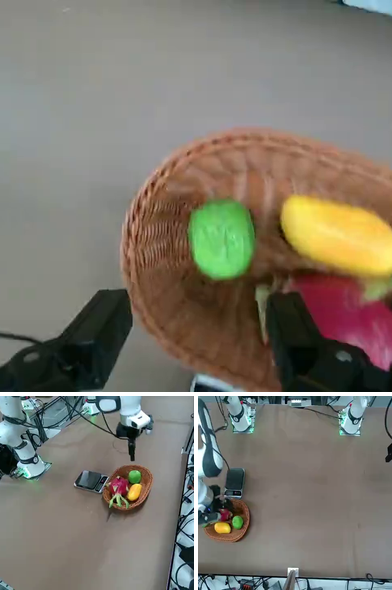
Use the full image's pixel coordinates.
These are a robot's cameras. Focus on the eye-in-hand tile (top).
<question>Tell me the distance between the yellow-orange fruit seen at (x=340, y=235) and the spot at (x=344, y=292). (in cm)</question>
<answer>The straight-line distance between the yellow-orange fruit seen at (x=340, y=235) and the spot at (x=344, y=292) is 5.1 cm.</answer>
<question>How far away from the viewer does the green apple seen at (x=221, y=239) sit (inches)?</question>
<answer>The estimated depth of the green apple seen at (x=221, y=239) from the camera is 11.1 in.</answer>
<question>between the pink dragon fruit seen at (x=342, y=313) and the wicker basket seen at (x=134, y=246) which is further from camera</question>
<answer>Looking at the pink dragon fruit seen at (x=342, y=313) and the wicker basket seen at (x=134, y=246), the one further back is the wicker basket.</answer>
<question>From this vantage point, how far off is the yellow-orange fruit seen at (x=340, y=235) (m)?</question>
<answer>Measured from the camera, the yellow-orange fruit seen at (x=340, y=235) is 0.278 m away.</answer>
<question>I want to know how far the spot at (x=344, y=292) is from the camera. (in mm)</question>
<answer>In this image, the depth of the spot at (x=344, y=292) is roughly 258 mm.</answer>
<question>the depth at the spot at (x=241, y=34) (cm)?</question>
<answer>In camera coordinates, the spot at (x=241, y=34) has a depth of 34.7 cm.</answer>
